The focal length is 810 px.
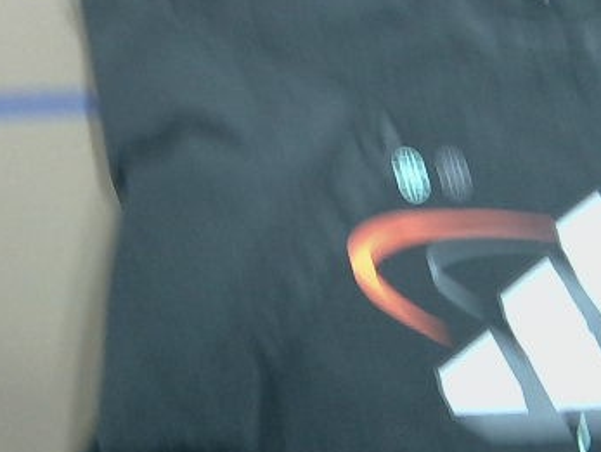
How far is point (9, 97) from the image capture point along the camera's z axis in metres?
0.39

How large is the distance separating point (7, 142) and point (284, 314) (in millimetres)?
155

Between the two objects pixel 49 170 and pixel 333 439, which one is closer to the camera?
pixel 333 439

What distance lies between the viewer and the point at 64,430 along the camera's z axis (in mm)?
347

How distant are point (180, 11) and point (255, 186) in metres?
0.10

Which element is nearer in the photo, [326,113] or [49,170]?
[49,170]

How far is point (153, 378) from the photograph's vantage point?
0.35 m

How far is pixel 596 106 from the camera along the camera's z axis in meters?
0.44

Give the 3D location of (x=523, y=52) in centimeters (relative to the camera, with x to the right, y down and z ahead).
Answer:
(12.0, -9.3, 43.7)

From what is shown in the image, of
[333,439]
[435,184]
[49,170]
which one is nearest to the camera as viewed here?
[333,439]

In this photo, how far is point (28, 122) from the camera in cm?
38.4

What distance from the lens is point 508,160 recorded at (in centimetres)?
41.6

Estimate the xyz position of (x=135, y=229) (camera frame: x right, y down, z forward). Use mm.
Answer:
(-77, 2, 374)

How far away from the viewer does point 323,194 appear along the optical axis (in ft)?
1.29

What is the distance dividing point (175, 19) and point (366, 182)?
0.418 ft

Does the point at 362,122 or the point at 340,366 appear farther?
the point at 362,122

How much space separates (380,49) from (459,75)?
4.4 centimetres

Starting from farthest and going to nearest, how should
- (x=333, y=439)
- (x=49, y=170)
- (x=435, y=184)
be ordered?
(x=435, y=184) → (x=49, y=170) → (x=333, y=439)

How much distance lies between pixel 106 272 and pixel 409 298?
0.469 feet

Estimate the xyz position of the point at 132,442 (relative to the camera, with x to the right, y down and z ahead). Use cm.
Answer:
(-7.2, 9.3, 34.1)

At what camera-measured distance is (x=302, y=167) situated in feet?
1.29

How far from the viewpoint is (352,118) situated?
409mm

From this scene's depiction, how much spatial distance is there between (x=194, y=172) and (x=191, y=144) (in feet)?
0.05
